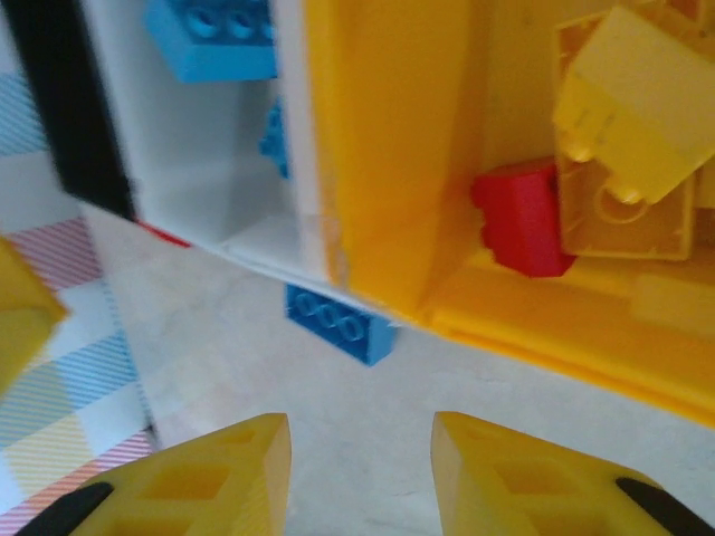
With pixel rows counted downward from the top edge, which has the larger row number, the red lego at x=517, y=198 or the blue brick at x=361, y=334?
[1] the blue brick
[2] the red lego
1
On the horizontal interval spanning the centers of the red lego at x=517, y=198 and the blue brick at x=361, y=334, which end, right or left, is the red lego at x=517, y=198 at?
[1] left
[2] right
2
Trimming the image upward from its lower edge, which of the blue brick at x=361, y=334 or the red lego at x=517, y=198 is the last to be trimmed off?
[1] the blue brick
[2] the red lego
2
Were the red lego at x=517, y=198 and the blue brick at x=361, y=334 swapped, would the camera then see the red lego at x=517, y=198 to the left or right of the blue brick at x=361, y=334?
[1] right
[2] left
2
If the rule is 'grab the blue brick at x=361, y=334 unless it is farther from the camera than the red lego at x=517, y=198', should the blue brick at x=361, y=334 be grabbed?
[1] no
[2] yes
1
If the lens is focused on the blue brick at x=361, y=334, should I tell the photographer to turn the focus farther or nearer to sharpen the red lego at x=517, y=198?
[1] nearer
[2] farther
1
